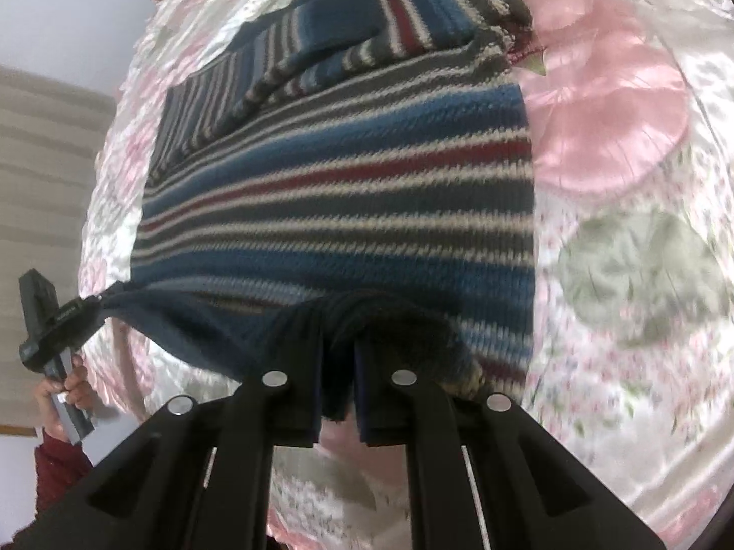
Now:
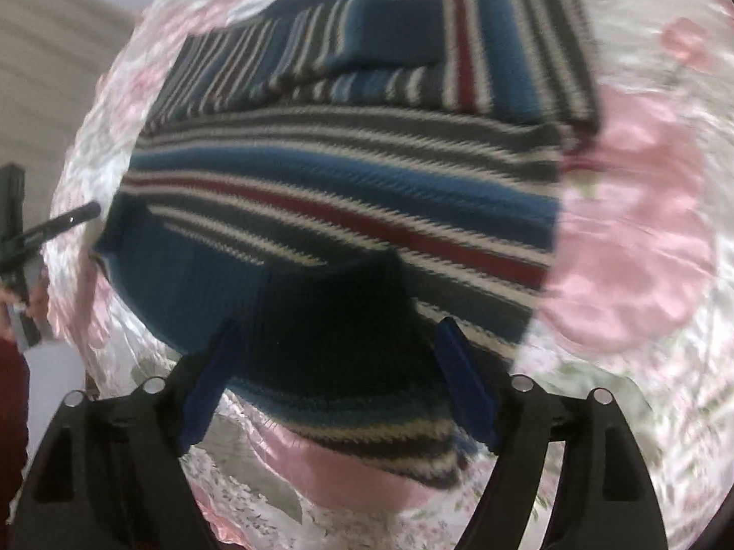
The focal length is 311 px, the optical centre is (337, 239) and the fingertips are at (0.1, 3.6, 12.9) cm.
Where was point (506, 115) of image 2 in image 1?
[446, 41]
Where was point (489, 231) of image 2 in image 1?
[462, 131]
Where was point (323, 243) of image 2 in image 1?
[324, 202]
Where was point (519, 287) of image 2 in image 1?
[506, 164]
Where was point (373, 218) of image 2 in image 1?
[362, 164]
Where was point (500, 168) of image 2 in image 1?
[456, 81]
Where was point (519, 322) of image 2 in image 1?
[519, 193]
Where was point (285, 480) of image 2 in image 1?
[348, 463]
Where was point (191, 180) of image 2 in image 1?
[199, 202]
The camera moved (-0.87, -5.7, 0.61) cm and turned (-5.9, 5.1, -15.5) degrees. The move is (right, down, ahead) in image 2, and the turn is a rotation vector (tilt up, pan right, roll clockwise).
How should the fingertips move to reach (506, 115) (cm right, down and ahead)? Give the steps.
Same point in image 1: (446, 41)
Lens distortion: too large to triangulate
Estimated depth ≈ 17.0 cm
Right of the camera ≈ 11.1 cm
Down from the camera ≈ -8.1 cm
From the fingertips = (right, down, depth) - fingertips = (11.1, -8.1, 17.0) - (0.1, 3.6, 12.9) = (11.0, -11.7, 4.1) cm
Is that point where the fingertips would close? no
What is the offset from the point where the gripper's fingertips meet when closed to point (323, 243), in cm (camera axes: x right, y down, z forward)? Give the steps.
Same point in image 1: (324, 202)
Lens distortion: small
Without the rotation = (324, 202) rotated by (5.9, -5.1, 15.5) degrees = (311, 163)
Disparity in y = 163 - 243 = -80 px
Pixels from centre = 163 - 239 = -76 px
Depth = (focal length · move down - pixels from centre · move ahead) / disparity = (311 · (-5.7) - (-76) · 0.61) / (-80) = (-1772.7 - (-46.36)) / (-80) = -1726.34 / (-80) = 21.6 cm
Right of the camera = (x - centre x) · depth / focal length = (323 - 337) · 21.6 / 311 = -1.0 cm
Down from the camera = (y - centre y) · depth / focal length = (243 - 239) · 21.6 / 311 = 0.3 cm
From the fingertips = (right, down, depth) - fingertips = (-1.0, 0.3, 21.6) - (0.1, 3.6, 12.9) = (-1.1, -3.3, 8.7) cm
Is that point where the fingertips would close? no
